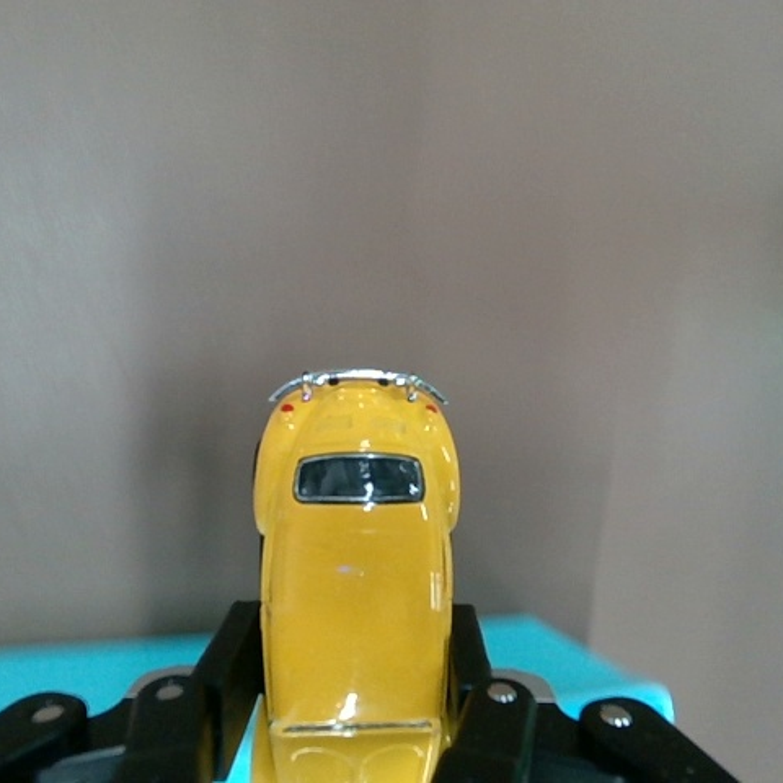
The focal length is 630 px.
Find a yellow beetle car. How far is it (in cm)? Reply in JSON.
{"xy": [356, 482], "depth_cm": 13.3}
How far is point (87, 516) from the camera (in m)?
0.286
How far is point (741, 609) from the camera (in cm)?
44.0
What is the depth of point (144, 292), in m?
0.286
